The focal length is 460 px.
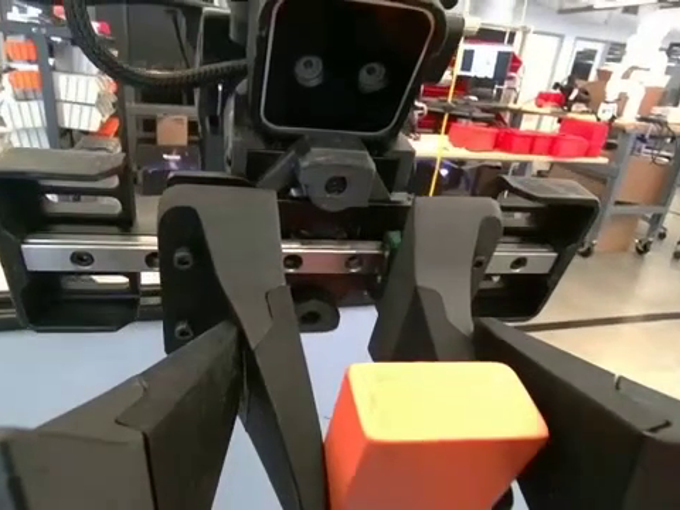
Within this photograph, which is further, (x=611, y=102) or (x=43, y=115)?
(x=611, y=102)

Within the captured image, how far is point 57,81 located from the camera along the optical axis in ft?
6.843

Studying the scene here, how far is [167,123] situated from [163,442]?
373.1cm

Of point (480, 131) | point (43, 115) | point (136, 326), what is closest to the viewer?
point (136, 326)

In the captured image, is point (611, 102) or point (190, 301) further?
point (611, 102)

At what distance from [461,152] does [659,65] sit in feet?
5.207

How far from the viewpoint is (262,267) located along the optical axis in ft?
0.348

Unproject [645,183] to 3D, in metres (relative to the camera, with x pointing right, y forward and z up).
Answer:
(2.096, 3.275, 0.493)

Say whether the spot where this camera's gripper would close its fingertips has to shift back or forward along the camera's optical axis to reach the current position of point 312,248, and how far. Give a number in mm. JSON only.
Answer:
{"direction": "forward", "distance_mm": 29}

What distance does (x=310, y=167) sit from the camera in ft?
0.430

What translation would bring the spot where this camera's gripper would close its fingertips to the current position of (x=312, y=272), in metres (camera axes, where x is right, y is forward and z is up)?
(-0.013, 0.032, 0.014)

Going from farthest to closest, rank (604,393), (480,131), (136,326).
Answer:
(480,131), (136,326), (604,393)

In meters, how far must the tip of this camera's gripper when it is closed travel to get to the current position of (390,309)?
0.027

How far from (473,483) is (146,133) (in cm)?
376.8

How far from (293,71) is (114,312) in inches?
3.59

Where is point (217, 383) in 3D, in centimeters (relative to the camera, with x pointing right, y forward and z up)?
(-2.2, 8.2, -2.3)

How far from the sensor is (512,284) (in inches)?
6.67

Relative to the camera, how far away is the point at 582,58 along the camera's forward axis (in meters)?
4.463

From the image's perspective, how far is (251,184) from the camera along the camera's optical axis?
0.137m

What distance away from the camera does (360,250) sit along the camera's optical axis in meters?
0.142

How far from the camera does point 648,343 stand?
2.335 m

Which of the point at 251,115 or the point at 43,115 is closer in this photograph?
the point at 251,115

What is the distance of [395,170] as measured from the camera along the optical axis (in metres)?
0.150

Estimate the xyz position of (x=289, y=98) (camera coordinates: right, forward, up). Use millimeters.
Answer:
(-15, 131, 45)

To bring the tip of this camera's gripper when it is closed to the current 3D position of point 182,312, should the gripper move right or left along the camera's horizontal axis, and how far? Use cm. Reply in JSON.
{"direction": "left", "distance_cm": 4.6}

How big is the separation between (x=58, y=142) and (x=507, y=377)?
8.530ft

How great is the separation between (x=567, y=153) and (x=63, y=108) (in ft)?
9.123
